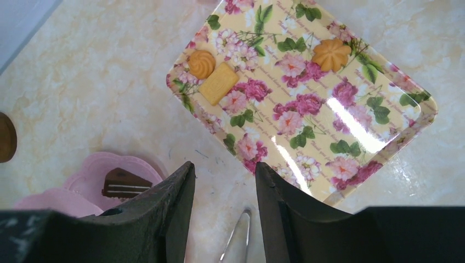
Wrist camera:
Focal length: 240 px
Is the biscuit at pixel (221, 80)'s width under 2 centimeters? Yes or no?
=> No
